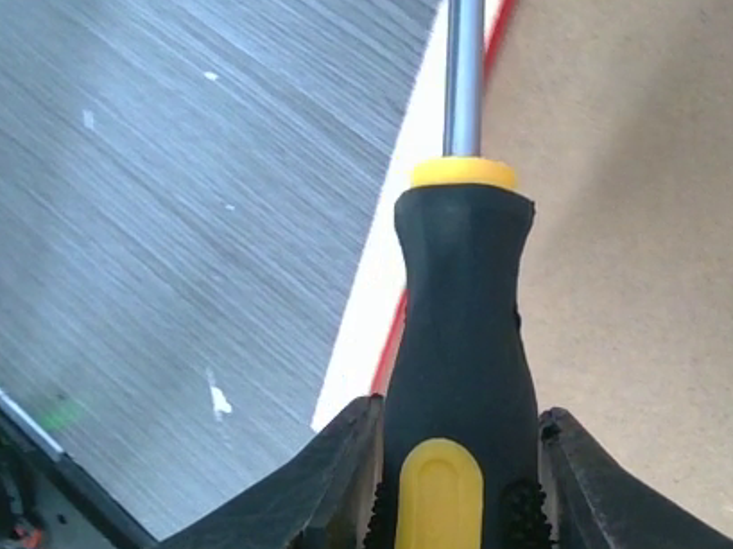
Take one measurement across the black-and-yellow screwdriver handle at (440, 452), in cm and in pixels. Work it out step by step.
Physical size ≈ 2.1 cm
Edges: (385, 448), (537, 460)
Size in pixels = sqrt((537 - 385)^2 + (460 - 448)^2) = 152 px
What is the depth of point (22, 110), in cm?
31.8
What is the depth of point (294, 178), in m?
0.263
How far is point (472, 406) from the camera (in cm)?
10.9
